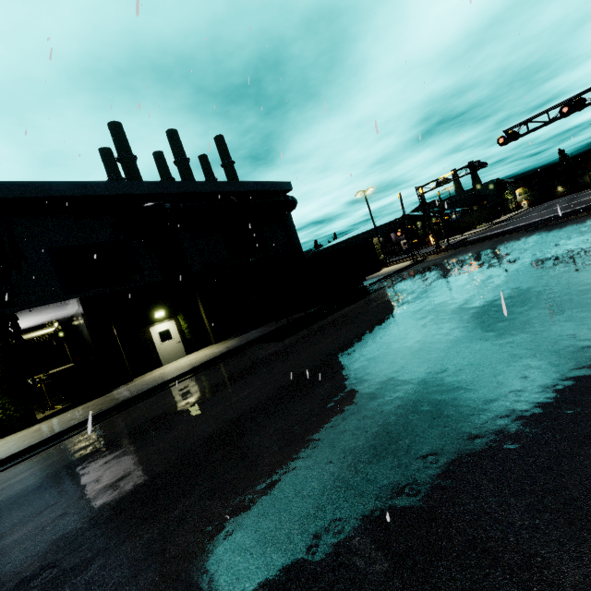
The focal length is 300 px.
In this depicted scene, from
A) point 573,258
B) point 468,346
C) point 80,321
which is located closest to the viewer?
point 468,346

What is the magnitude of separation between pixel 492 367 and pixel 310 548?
4387 mm

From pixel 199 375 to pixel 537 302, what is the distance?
12377 mm

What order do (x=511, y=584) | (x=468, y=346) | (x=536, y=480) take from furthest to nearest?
(x=468, y=346) → (x=536, y=480) → (x=511, y=584)

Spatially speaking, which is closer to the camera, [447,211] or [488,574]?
[488,574]

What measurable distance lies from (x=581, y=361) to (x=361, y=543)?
4526mm

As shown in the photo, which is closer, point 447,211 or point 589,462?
point 589,462

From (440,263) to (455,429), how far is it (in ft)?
77.0

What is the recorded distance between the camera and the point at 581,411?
12.1 feet

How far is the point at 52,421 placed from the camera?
40.3ft

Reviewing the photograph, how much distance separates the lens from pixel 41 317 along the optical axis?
17.0 m

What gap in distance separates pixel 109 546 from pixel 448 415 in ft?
17.1

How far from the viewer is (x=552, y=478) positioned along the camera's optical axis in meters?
2.95

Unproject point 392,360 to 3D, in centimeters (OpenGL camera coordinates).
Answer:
(243, -162, -736)

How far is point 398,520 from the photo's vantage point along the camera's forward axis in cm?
306

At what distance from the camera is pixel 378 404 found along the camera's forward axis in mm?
5512

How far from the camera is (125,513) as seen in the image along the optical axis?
473 centimetres

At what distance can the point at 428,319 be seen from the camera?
9883mm

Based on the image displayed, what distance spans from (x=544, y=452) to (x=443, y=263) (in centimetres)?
2311

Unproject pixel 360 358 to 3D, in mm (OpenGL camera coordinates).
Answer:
(1819, -1768, -8258)

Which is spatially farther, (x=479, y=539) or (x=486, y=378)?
(x=486, y=378)

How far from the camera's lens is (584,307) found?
6.70m

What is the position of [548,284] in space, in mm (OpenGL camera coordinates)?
(7921, 332, -9234)
